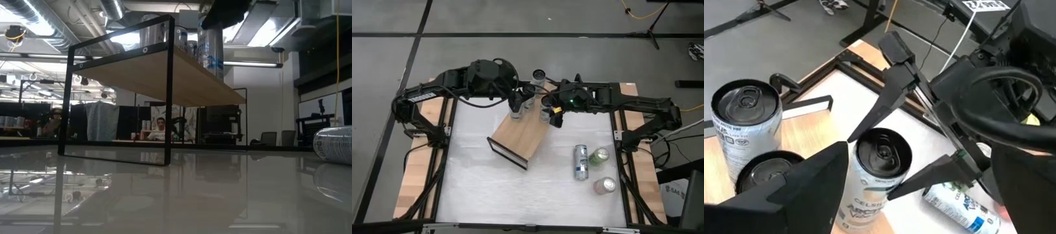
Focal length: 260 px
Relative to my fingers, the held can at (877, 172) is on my left.
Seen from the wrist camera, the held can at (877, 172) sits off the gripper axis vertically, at 8 cm down.
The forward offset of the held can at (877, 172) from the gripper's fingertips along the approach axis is 10 cm.
